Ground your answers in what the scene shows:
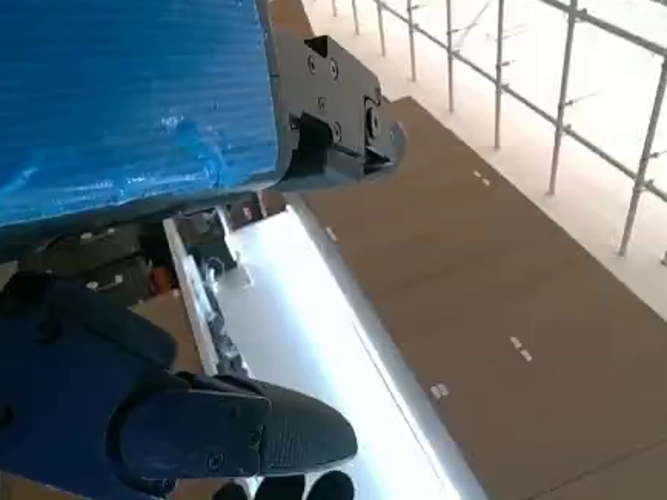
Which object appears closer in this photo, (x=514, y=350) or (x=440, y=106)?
(x=514, y=350)

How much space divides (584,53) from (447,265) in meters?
1.43

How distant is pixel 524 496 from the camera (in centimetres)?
176.0

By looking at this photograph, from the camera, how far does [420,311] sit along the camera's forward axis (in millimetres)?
2387

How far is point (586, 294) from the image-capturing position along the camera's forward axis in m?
2.30

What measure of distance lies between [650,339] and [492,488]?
788mm

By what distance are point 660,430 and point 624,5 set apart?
6.443 feet

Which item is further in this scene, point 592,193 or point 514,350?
point 592,193

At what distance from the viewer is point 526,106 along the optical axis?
139.25 inches

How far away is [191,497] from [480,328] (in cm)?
119.1

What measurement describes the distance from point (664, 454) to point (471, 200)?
1.38 metres

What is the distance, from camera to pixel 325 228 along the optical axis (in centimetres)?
288.2

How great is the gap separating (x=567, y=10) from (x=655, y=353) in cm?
183.4

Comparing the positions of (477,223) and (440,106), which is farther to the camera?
(440,106)

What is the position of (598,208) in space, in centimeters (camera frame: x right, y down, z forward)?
(128.0, -19.6, 303.5)

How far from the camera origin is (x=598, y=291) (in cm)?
230.1

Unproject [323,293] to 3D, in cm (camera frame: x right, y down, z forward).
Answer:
(-5.5, 22.1, 307.3)

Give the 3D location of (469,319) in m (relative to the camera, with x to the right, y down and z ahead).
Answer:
(0.511, 0.264, 2.310)

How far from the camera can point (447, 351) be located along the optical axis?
7.269 ft

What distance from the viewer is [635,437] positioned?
6.038ft

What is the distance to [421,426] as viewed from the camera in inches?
85.29
